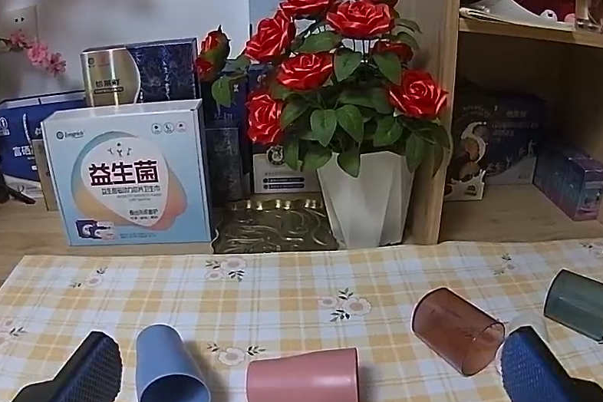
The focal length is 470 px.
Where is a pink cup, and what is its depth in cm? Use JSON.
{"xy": [313, 384], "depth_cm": 41.0}
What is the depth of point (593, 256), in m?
0.70
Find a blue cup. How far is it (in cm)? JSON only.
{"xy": [172, 391], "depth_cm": 45.1}
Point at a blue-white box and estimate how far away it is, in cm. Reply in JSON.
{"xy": [126, 166], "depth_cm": 73.4}
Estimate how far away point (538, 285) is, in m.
0.63
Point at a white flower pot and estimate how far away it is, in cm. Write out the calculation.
Location: (364, 208)
Edges: (325, 203), (409, 198)
Size in pixels = sqrt((409 - 325)**2 + (203 - 198)**2) = 84 px
Actual size ~ 13.1 cm
Depth = focal length * actual size / size in pixels = 470 * 13.1 / 84 = 73.3 cm
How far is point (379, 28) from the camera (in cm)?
52.1
